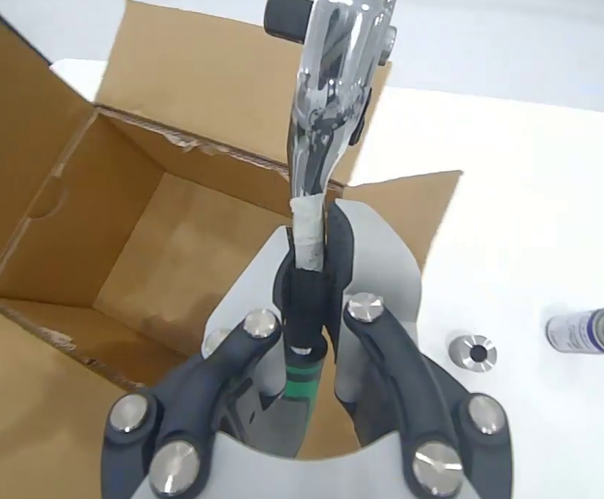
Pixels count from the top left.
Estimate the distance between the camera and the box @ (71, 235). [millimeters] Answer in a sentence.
It's roughly 426 millimetres from the lens.
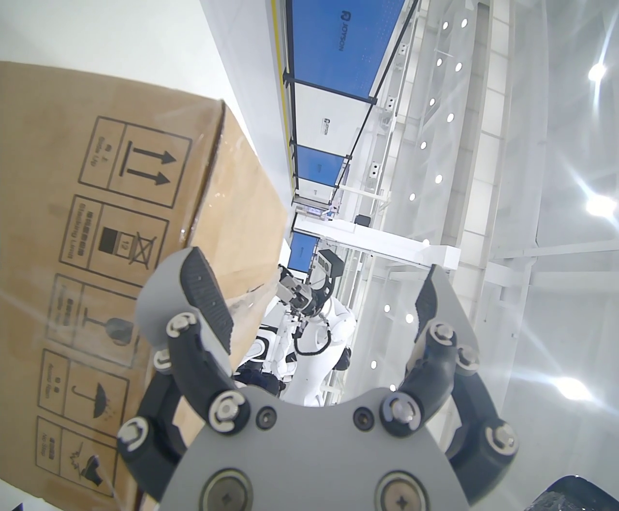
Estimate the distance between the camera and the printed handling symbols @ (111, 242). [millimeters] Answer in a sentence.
It's roughly 105 millimetres from the lens.
